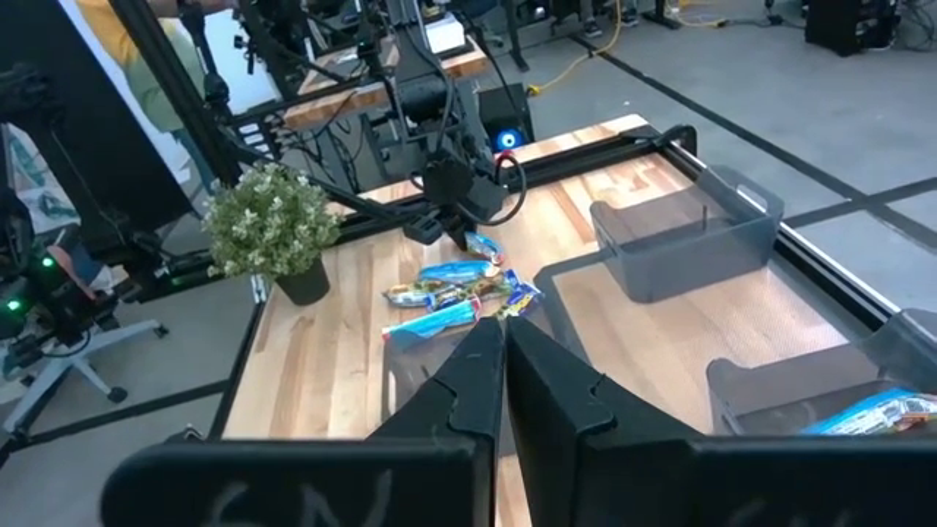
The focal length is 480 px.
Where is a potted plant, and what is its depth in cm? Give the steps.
Position in the image: (271, 226)
Edge pixels: (208, 204), (325, 247)
Span in the image = sqrt((325 - 208)^2 + (247 - 204)^2) = 125 px
True span ≈ 16.9 cm
Distance = focal length * true span / span in the image = 480 * 16.9 / 125 = 64.9 cm
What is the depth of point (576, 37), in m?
4.708
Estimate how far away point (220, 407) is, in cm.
61.7
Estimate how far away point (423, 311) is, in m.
0.666
